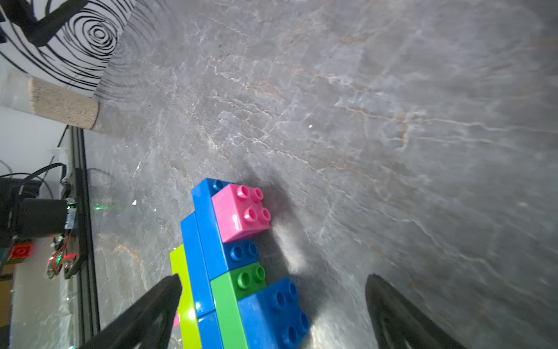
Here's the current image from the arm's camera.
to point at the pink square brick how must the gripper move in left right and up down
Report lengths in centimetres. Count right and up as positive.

-2, 1

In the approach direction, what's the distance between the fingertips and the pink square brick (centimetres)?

4

